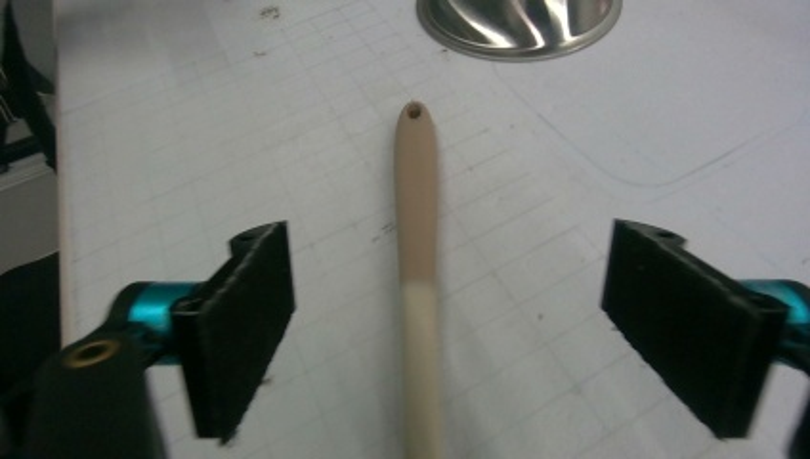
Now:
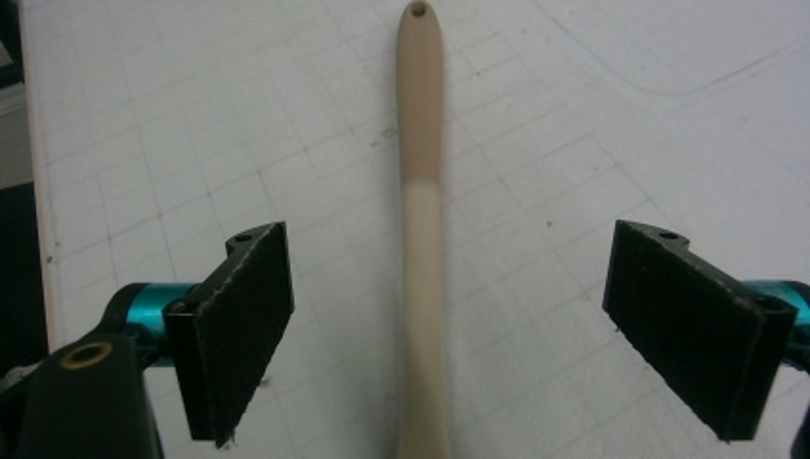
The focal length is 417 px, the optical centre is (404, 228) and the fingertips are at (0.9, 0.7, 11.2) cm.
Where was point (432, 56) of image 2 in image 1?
[427, 154]
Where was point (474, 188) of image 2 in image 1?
[468, 282]
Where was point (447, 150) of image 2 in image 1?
[443, 241]
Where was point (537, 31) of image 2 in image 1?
[524, 126]
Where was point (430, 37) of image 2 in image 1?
[425, 136]
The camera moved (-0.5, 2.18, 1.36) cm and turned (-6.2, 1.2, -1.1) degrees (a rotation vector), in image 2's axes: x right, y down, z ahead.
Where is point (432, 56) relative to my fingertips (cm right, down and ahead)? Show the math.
Match in image 1: (427, 154)
Lens distortion: small
Without the rotation = (427, 154) rotated by (6.2, -1.2, 1.1) degrees = (421, 107)
Shift in y = 107 − 56 = 51 px
Pixels from centre = 107 − 228 = -121 px
Depth = (focal length × move down − pixels from centre × move ahead) / shift = (417 × 2.18 − (-121) × 1.36) / 51 = (909.06 − (-164.56)) / 51 = 1073.62 / 51 = 21.1 cm
Right of the camera = (x − centre x) × depth / focal length = (432 − 404) × 21.1 / 417 = 1.4 cm
Down from the camera = (y − centre y) × depth / focal length = (56 − 228) × 21.1 / 417 = -8.7 cm
From the fingertips = (right, down, depth) − fingertips = (1.4, -8.7, 21.1) − (0.9, 0.7, 11.2) = (0.5, -9.4, 9.9) cm
Between the fingers? no
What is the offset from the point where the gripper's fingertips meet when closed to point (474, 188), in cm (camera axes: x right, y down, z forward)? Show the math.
Match in image 1: (468, 282)
Lens distortion: small
Without the rotation = (468, 282) rotated by (6.2, -1.2, 1.1) degrees = (458, 238)
Shift in y = 238 − 188 = 50 px
Pixels from centre = 238 − 228 = 10 px
Depth = (focal length × move down − pixels from centre × move ahead) / shift = (417 × 2.18 − 10 × 1.36) / 50 = (909.06 − 13.6) / 50 = 895.46 / 50 = 17.9 cm
Right of the camera = (x − centre x) × depth / focal length = (474 − 404) × 17.9 / 417 = 3.0 cm
Down from the camera = (y − centre y) × depth / focal length = (188 − 228) × 17.9 / 417 = -1.7 cm
From the fingertips = (right, down, depth) − fingertips = (3.0, -1.7, 17.9) − (0.9, 0.7, 11.2) = (2.1, -2.4, 6.7) cm
Between the fingers? no
